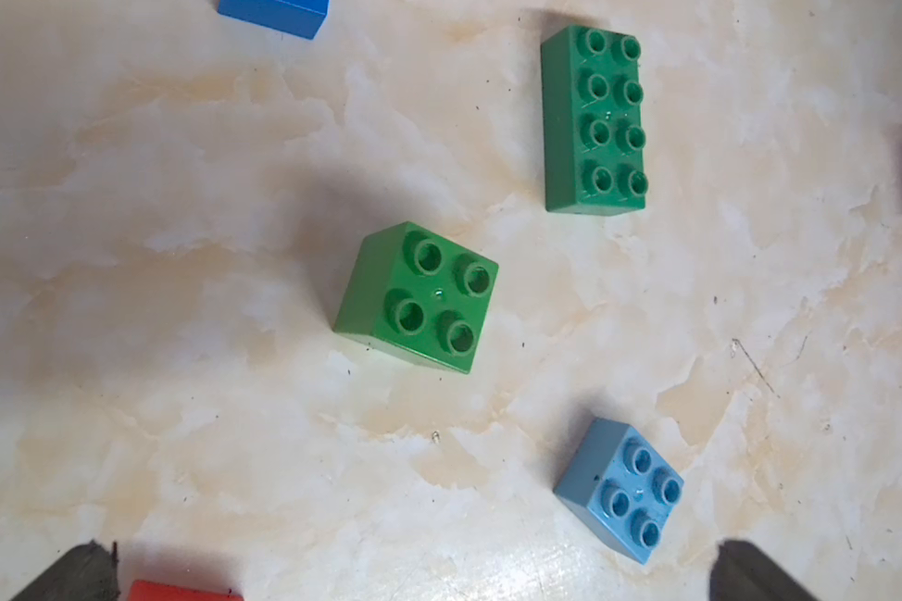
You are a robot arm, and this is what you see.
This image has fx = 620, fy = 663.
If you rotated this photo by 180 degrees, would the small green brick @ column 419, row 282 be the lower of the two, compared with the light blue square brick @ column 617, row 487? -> Yes.
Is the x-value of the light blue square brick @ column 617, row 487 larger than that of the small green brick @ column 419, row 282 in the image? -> Yes.
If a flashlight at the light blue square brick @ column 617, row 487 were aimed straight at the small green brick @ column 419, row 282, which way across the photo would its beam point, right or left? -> Left.
